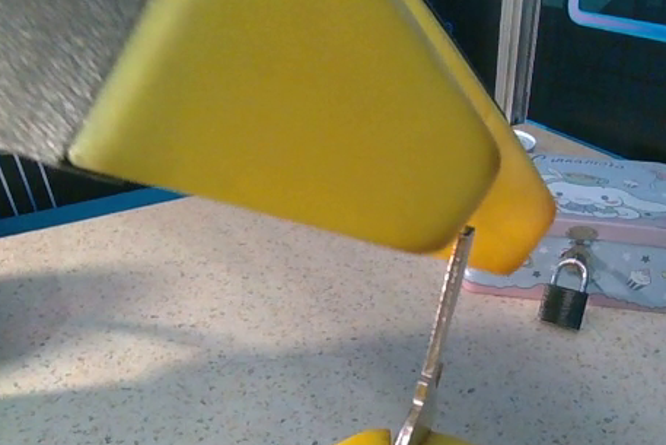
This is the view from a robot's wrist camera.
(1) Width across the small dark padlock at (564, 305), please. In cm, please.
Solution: 3.0 centimeters
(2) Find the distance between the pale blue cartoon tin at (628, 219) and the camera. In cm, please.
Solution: 41.7 centimeters
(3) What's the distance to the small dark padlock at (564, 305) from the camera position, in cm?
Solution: 42.0 centimeters
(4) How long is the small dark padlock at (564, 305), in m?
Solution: 0.052 meters
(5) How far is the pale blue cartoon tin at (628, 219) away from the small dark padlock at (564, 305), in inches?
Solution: 3.1 inches
